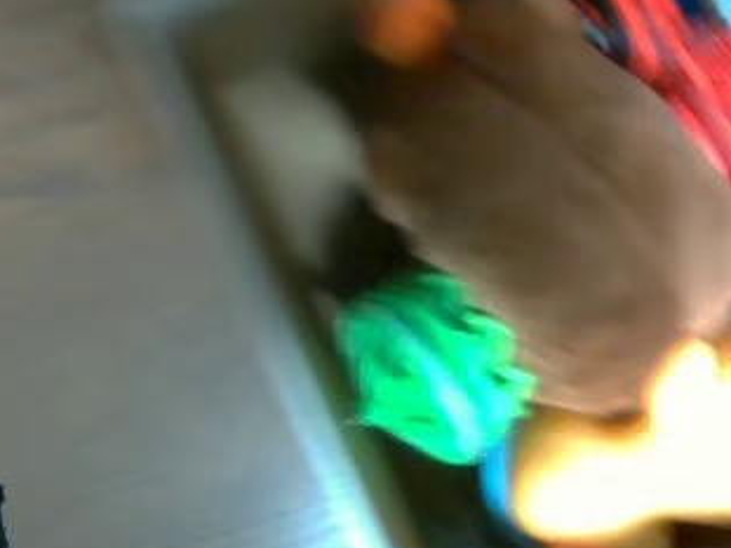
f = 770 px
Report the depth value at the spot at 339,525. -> Estimated at 25.7 cm.
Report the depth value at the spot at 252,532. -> Estimated at 25.7 cm.
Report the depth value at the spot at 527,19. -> Estimated at 19.0 cm.
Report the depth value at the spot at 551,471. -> Estimated at 20.5 cm.
